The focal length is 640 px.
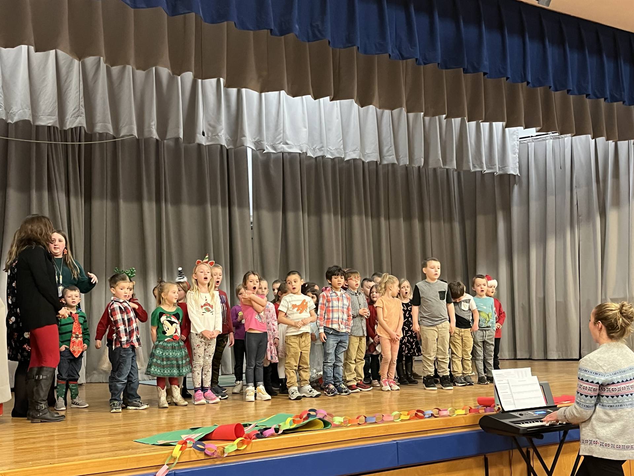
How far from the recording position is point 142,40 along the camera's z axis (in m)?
5.38

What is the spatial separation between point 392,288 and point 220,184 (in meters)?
3.41

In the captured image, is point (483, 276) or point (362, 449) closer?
point (362, 449)

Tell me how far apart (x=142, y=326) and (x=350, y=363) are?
121 inches

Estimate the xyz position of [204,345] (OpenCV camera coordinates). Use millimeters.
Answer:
(-934, 896, 5352)

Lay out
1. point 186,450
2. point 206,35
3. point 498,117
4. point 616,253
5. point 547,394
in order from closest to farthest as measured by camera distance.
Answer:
point 186,450 < point 547,394 < point 206,35 < point 498,117 < point 616,253

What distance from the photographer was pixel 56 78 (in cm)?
677

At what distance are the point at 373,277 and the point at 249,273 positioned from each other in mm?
2169

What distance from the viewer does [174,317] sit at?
5.21m

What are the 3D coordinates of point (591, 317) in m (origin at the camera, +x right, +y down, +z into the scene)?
(1.42, 0.41, 3.32)

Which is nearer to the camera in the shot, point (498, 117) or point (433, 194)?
point (498, 117)

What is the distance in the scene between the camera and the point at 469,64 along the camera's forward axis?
5.27 meters

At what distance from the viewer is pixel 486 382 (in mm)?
6602

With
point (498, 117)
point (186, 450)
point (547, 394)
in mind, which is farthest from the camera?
point (498, 117)

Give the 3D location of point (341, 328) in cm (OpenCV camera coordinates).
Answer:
(22, 81, 577)

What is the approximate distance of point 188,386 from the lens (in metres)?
6.34

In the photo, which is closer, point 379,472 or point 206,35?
point 379,472

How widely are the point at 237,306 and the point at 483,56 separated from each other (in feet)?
10.5

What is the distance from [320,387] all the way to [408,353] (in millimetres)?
1072

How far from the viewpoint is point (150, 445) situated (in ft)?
11.0

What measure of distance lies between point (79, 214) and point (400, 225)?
479 centimetres

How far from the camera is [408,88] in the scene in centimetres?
638

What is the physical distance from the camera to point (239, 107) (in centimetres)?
777
